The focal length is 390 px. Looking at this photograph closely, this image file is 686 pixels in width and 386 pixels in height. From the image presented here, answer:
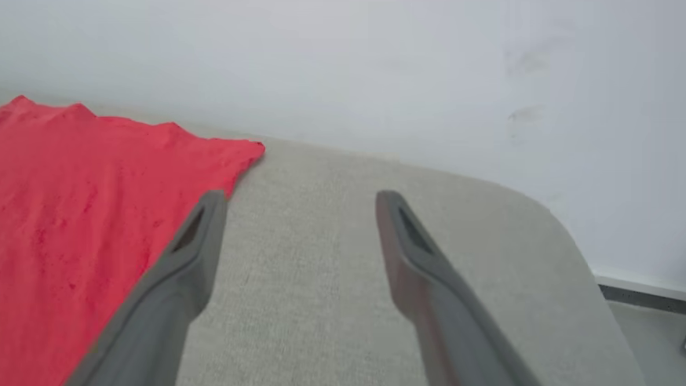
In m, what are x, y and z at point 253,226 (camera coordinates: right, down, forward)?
(-0.085, 0.031, 0.351)

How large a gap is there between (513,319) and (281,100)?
1.623 ft

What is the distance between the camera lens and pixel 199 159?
420 mm

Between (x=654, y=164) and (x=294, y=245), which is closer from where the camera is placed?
(x=294, y=245)

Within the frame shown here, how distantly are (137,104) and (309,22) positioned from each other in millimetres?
375

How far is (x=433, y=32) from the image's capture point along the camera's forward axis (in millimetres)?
581

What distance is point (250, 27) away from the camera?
1.946 ft

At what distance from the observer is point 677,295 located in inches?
33.41

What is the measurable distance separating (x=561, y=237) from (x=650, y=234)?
47.2 centimetres

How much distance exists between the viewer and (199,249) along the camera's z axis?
0.08 m

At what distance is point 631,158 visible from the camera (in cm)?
68.4

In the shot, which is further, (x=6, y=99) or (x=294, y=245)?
(x=6, y=99)

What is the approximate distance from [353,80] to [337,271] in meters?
0.40

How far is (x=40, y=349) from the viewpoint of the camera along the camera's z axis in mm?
232

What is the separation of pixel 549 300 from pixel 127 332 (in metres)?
0.39

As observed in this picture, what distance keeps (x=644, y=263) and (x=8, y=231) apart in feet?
3.42

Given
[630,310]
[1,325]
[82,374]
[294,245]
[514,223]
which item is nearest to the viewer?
[82,374]

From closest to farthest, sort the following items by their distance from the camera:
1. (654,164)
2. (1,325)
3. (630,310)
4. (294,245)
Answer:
1. (1,325)
2. (294,245)
3. (654,164)
4. (630,310)

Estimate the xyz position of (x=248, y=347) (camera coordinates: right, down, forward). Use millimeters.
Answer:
(-67, 109, 266)

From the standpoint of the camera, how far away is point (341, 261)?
0.34 m

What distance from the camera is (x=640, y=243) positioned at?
79.8 cm

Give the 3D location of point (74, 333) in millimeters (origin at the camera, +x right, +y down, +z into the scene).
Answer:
(-185, 98, 244)
